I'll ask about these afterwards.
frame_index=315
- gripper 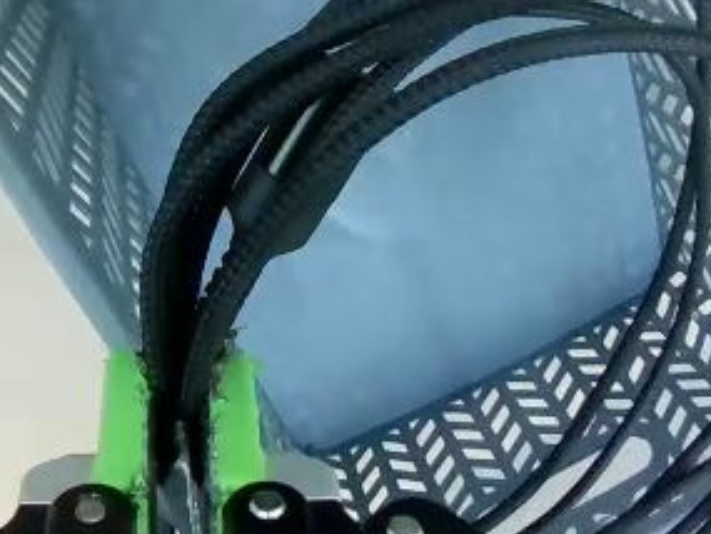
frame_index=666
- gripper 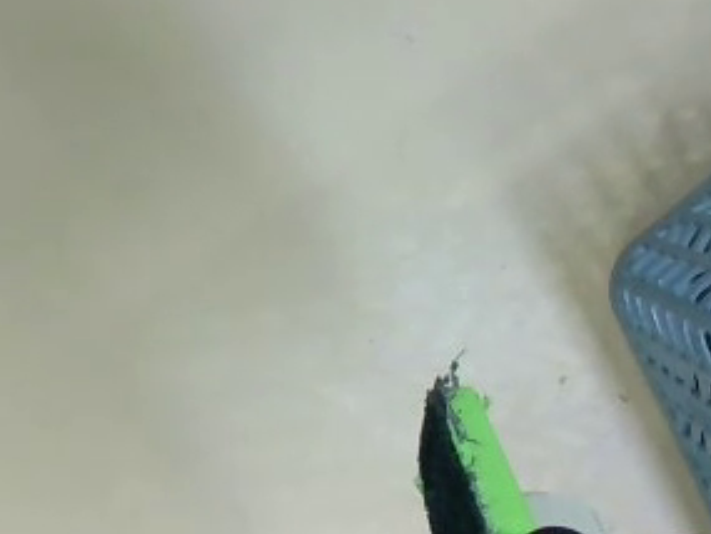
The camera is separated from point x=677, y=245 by 0.277m.
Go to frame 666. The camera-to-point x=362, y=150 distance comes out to 0.291m.
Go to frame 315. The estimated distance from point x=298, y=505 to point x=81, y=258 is 0.113m.
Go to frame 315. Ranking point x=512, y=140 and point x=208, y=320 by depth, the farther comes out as point x=512, y=140.
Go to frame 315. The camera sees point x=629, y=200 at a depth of 0.402m.
